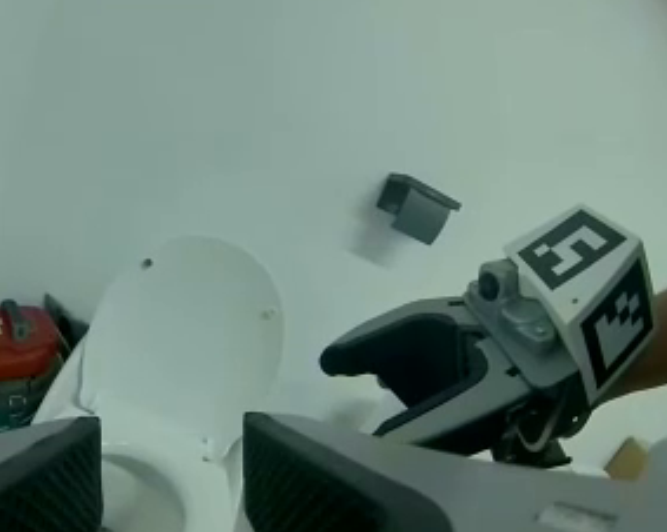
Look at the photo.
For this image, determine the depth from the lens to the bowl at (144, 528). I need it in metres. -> 0.556 metres
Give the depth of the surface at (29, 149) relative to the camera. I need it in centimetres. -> 68.6 centimetres
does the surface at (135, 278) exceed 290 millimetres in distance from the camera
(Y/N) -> Y
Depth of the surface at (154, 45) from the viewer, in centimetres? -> 72.6 centimetres
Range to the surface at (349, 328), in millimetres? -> 1118 millimetres
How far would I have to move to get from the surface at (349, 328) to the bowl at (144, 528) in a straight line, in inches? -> 30.0 inches
